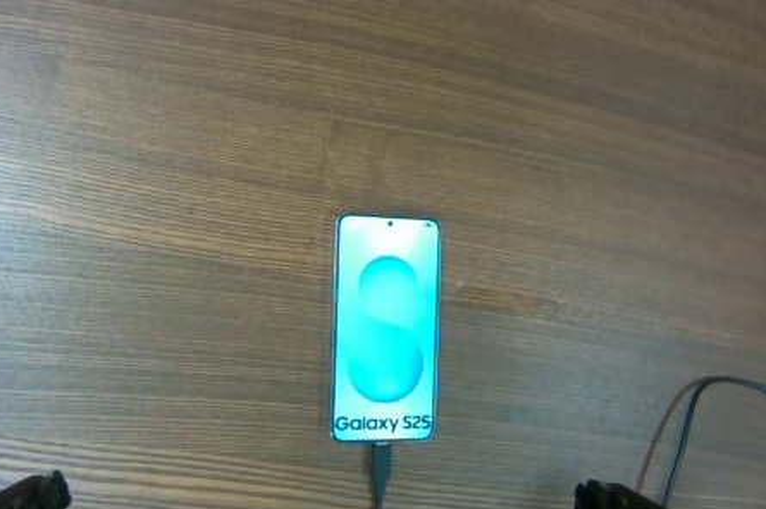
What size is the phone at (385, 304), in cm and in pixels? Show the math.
Physical size ≈ 14.3 cm
Edges: (382, 440), (388, 216)
Size in pixels = √((388 − 382)² + (440 − 216)²) = 224 px
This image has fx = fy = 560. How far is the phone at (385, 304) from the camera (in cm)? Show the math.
Depth = focal length × physical size ÷ size in pixels = 560 × 14.3 ÷ 224 = 35.8 cm
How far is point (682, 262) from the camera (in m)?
0.42
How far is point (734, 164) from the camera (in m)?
0.43
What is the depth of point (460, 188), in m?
0.38
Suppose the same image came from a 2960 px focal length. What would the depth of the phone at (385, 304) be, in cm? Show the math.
Depth = focal length × physical size ÷ size in pixels = 2960 × 14.3 ÷ 224 = 189.0 cm
